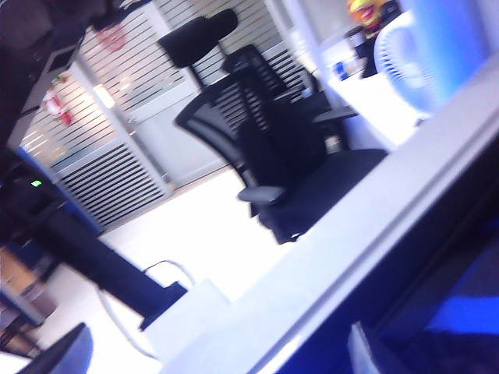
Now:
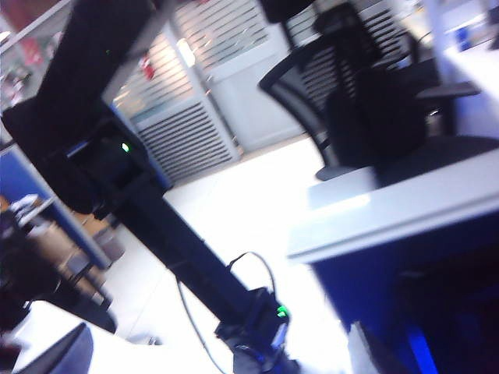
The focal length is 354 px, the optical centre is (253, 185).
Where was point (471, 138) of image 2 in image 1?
[361, 150]
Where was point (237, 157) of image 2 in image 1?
[169, 193]
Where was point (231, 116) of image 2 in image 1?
[158, 154]
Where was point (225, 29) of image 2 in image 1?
[142, 72]
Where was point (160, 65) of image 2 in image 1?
[78, 111]
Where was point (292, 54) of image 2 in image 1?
[203, 93]
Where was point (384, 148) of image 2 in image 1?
[294, 167]
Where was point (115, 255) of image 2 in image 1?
[47, 310]
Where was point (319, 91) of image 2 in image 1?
[231, 123]
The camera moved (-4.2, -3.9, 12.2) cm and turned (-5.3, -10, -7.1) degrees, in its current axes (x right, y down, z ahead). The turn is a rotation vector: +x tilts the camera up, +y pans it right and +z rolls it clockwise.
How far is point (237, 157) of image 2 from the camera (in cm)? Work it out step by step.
Match in image 1: (169, 193)
Lens distortion: small
With the camera's turn undone = (169, 193) rotated by (5.3, 10, 7.1) degrees = (234, 154)
Parallax in x = 234 − 237 = -3 px, too small to triangulate
Depth ≈ 377.9 cm
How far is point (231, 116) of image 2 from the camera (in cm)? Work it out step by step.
Match in image 1: (158, 154)
Lens distortion: small
With the camera's turn undone = (158, 154) rotated by (5.3, 10, 7.1) degrees = (227, 114)
Parallax in x = 227 − 231 = -4 px, too small to triangulate
Depth ≈ 361.6 cm
